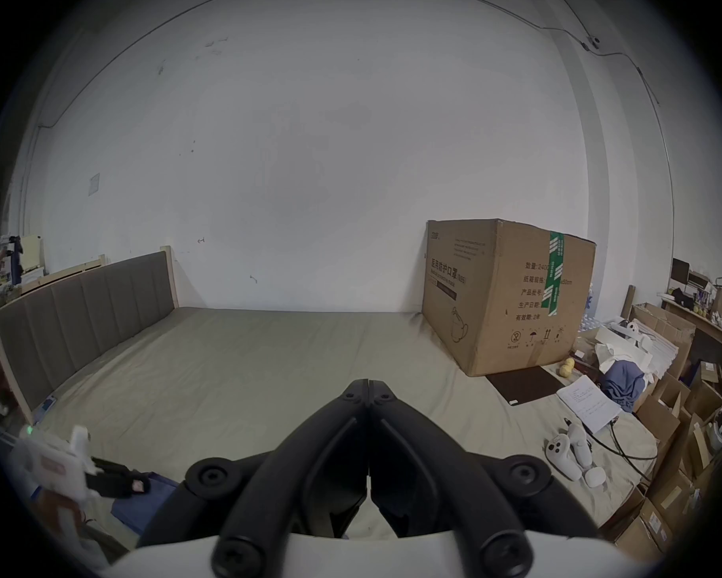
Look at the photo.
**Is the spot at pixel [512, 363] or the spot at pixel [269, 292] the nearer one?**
Closer: the spot at pixel [512, 363]

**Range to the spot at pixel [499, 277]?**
Depth: 21.9 inches.

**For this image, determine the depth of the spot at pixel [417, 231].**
The camera is 44.1 inches from the spot at pixel [417, 231].

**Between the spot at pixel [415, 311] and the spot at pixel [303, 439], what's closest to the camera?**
The spot at pixel [303, 439] is nearer.

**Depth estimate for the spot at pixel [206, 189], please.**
It's about 38.8 inches away.

